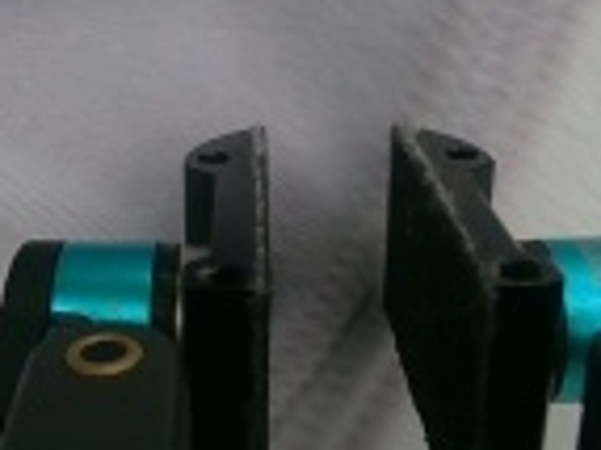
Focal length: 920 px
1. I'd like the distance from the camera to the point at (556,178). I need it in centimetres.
Roughly 13.7 cm.
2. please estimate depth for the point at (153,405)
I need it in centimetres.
Roughly 6.5 cm.
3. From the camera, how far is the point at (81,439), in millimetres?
Roughly 61 mm.
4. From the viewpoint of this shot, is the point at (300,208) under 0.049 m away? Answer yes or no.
No.
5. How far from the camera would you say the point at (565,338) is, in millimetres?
Roughly 78 mm.
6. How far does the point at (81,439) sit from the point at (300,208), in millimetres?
Roughly 60 mm.
